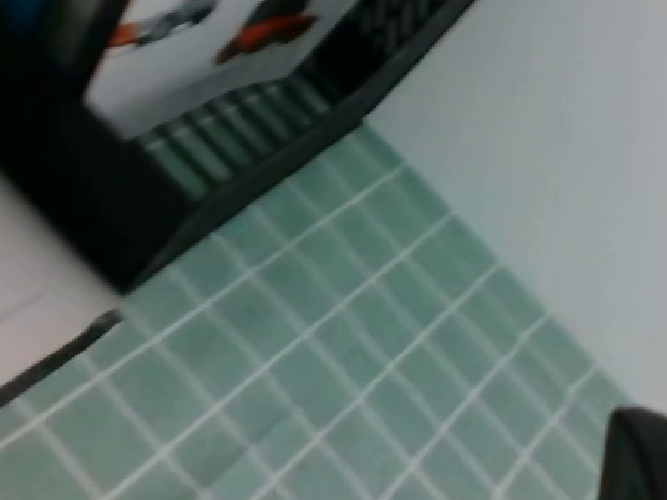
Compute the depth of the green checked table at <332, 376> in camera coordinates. 515 millimeters.
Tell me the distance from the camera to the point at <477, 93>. 604 millimeters.
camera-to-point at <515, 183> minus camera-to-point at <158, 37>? 209 millimeters.
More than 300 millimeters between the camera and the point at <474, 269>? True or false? True.
